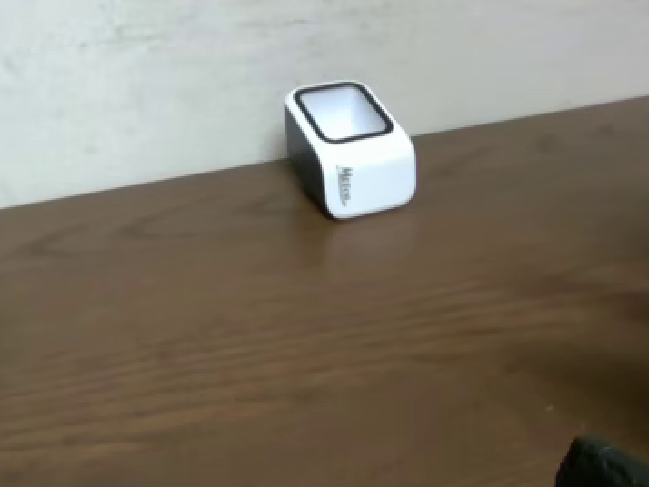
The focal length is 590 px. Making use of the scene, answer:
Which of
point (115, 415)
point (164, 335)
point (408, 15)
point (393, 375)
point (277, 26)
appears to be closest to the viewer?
point (115, 415)

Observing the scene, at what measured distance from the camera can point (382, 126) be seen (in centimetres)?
52.7

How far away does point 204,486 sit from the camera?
285mm

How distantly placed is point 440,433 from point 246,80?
408 millimetres

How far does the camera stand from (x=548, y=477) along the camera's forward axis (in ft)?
0.956

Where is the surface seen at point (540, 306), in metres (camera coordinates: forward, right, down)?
(0.412, 0.145, 0.043)

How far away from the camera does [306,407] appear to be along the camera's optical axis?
331 millimetres

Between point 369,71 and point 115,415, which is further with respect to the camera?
point 369,71

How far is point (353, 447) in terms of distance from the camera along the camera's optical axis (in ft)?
1.006

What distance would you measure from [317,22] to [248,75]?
3.40 inches

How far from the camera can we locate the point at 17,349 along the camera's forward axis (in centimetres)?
37.1

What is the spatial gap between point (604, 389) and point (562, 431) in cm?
4.5

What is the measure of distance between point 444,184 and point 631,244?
17.0cm

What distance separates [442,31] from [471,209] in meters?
0.229

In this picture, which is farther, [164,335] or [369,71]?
[369,71]

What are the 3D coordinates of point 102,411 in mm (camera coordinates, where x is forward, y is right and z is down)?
(326, -128, 97)

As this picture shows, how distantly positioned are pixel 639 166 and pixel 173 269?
0.465m

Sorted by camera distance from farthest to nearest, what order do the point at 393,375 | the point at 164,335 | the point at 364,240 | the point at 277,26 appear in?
the point at 277,26, the point at 364,240, the point at 164,335, the point at 393,375

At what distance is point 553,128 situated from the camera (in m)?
0.710

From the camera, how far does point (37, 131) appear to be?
53.6 cm

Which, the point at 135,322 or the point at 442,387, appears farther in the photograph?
the point at 135,322

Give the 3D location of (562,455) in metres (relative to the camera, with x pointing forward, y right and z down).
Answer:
(0.303, 0.118, 0.106)

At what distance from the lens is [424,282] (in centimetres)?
44.0
